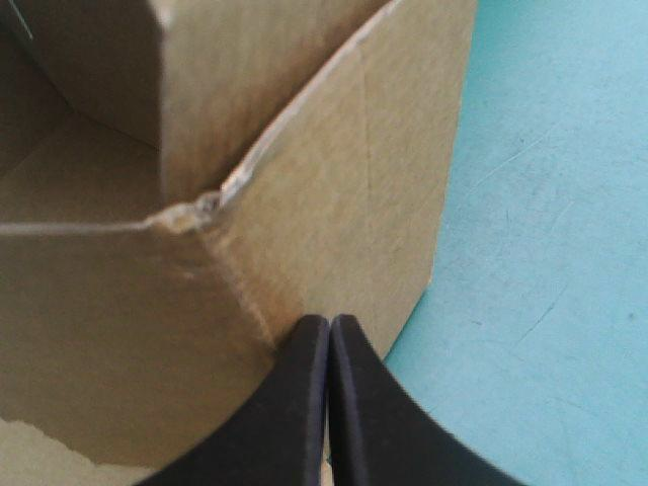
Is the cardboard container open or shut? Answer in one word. Open
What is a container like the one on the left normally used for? It is normally used for storing or shipping things.
camera to the spot seen at (334, 151) distance pls
In metres, please. 0.109m
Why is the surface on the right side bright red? It isn't red; it's blue-green.
Find the real distance, not the image one, between the spot at pixel (630, 363) and the spot seen at (334, 151). In metres, please. 0.206m
